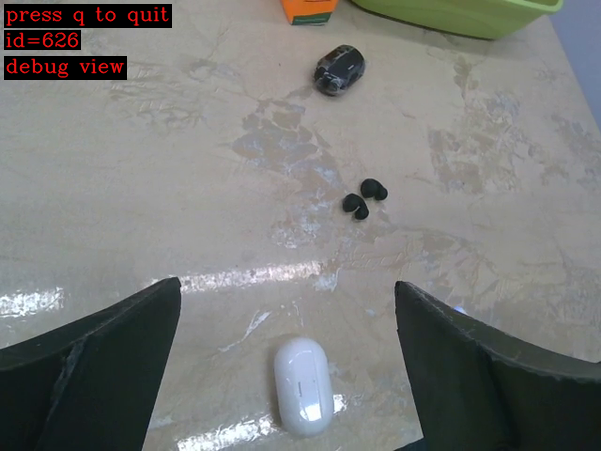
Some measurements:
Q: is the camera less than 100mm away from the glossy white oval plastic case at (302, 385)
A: no
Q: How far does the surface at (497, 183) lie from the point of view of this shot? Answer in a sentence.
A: The camera is separated from the surface at (497, 183) by 442mm.
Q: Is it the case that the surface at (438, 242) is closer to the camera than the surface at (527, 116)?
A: yes
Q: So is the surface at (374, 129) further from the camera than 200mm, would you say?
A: yes
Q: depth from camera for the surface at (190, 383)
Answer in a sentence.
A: The distance between the camera and the surface at (190, 383) comes out to 245mm.
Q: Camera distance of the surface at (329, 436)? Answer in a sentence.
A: From the viewpoint of this photo, the surface at (329, 436) is 271mm away.
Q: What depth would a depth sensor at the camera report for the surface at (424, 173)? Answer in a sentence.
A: The surface at (424, 173) sits 397mm from the camera.
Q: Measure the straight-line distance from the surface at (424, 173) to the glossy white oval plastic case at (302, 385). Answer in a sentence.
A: The surface at (424, 173) and the glossy white oval plastic case at (302, 385) sit about 258mm from each other.
